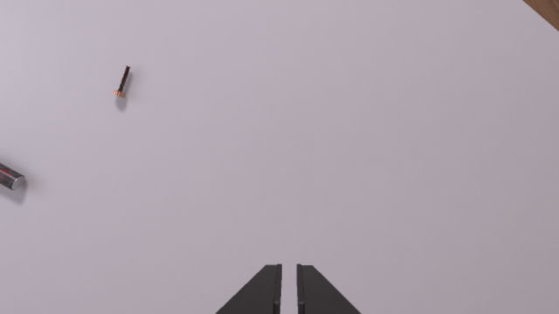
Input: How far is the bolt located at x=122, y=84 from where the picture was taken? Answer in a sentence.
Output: The bolt located at x=122, y=84 lies at roughly 21.8 cm from the camera.
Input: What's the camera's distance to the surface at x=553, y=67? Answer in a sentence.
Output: The surface at x=553, y=67 has a depth from the camera of 22.0 cm.
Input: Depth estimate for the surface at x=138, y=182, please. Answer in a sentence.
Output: The surface at x=138, y=182 lies at roughly 22.7 cm from the camera.
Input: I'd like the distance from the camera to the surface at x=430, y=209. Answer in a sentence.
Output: The surface at x=430, y=209 sits 22.7 cm from the camera.
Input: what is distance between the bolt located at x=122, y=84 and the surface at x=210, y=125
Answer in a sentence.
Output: The distance from the bolt located at x=122, y=84 to the surface at x=210, y=125 is 5.7 cm.
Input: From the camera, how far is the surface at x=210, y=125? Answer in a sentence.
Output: Seen from the camera, the surface at x=210, y=125 lies at a depth of 22.4 cm.
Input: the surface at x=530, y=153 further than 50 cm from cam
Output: No
